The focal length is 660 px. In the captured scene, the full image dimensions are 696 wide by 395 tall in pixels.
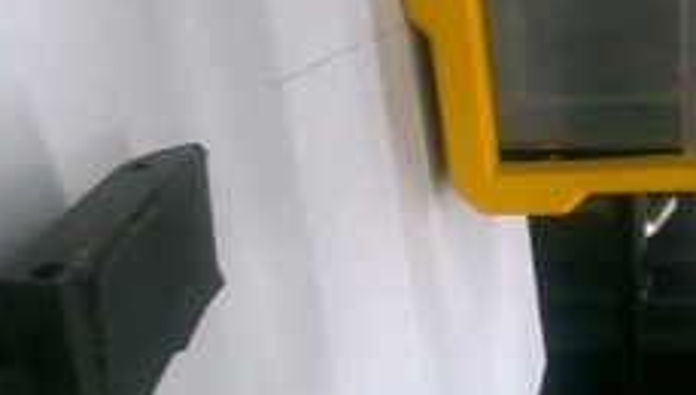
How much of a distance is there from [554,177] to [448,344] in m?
0.088

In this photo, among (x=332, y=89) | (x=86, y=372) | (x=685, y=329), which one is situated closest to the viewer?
(x=86, y=372)

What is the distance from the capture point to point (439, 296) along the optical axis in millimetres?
266

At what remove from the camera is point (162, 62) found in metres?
0.122

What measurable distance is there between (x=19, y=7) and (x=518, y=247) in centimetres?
35.7

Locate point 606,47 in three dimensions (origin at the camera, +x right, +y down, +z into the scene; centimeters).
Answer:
(9.0, -5.2, 22.0)

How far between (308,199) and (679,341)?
1234mm

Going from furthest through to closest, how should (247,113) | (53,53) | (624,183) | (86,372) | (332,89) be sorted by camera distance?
(624,183)
(332,89)
(247,113)
(53,53)
(86,372)

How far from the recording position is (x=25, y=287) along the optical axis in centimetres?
6.2

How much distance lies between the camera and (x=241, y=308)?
5.71 inches

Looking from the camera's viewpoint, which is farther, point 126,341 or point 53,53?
point 53,53

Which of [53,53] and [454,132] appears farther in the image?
[454,132]

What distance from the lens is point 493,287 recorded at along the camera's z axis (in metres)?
0.347

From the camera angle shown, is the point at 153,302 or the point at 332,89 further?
the point at 332,89

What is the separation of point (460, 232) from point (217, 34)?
0.181m

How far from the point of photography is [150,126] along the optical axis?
0.392 ft

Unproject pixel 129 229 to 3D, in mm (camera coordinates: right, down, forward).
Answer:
(-23, 3, 73)

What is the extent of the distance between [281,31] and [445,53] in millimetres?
88

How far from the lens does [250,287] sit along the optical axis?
0.148 meters

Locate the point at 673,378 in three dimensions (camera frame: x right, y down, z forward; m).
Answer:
(0.615, 0.342, 1.207)

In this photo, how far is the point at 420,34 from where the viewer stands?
247 mm

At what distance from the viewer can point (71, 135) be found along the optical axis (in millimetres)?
104

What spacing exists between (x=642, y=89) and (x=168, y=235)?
0.617ft
